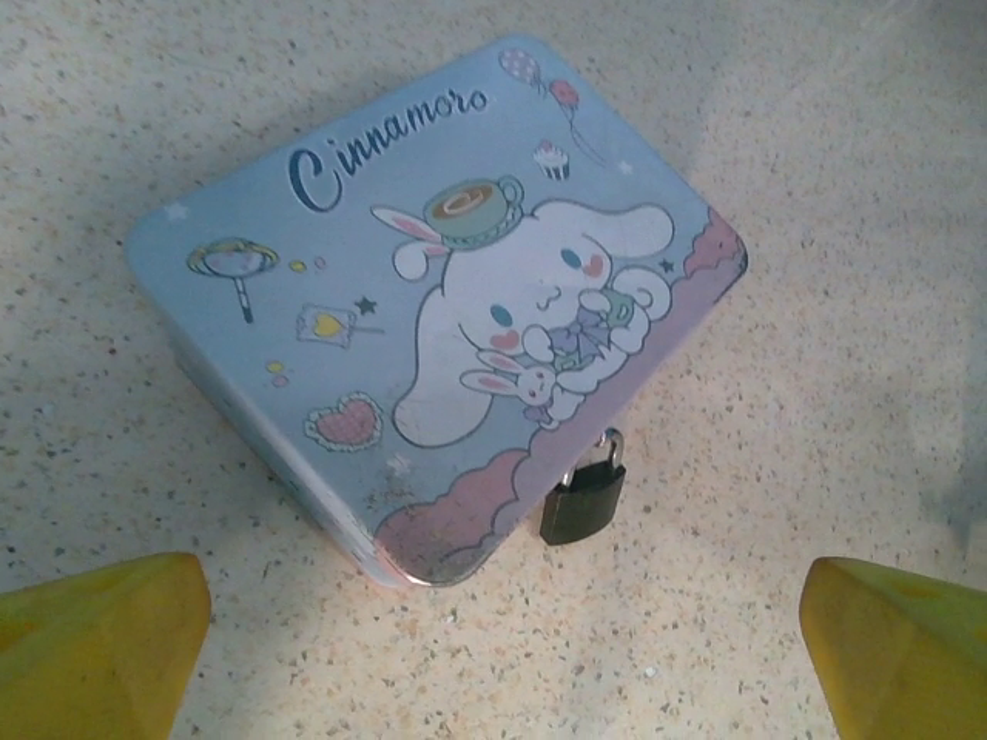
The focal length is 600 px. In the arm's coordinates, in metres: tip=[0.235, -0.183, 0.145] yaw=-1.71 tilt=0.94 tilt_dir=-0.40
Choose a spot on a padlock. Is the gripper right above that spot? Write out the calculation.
Padlock: at (585, 497)
Spot straight below the gripper: (376, 615)
Offset right in the image ≈ 0.068 m
Offset up in the image ≈ 0.041 m
Image right, in the arm's axes = (cos(yaw), sin(yaw)) = (cos(-1.71), sin(-1.71)) = (-0.139, -0.990)
Image up, in the arm's axes = (-sin(yaw), cos(yaw)) = (0.990, -0.139)
Move = offset right * image right + offset up * image up = 0.068 * (-0.139, -0.990) + 0.041 * (0.990, -0.139) = (0.031, -0.073) m
New position = tip + move = (0.235, -0.183) + (0.031, -0.073) = (0.266, -0.256) m
Distance to move = sqrt(0.031^2 + (-0.073)^2) = 0.079 m
Lined up (within 0.02 m)? 0.079 >= 0.02, so no
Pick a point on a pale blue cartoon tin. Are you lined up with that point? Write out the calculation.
Pale blue cartoon tin: at (434, 295)
Spot straight below the gripper: (376, 615)
Offset right in the image ≈ -0.002 m
Offset up in the image ≈ 0.086 m
Image right, in the arm's axes = (cos(yaw), sin(yaw)) = (cos(-1.71), sin(-1.71)) = (-0.139, -0.990)
Image up, in the arm's axes = (-sin(yaw), cos(yaw)) = (0.990, -0.139)
Move = offset right * image right + offset up * image up = -0.002 * (-0.139, -0.990) + 0.086 * (0.990, -0.139) = (0.085, -0.010) m
New position = tip + move = (0.235, -0.183) + (0.085, -0.010) = (0.320, -0.193) m
Distance to move = sqrt(0.085^2 + (-0.010)^2) = 0.086 m
Lined up (within 0.02 m)? 0.086 >= 0.02, so no
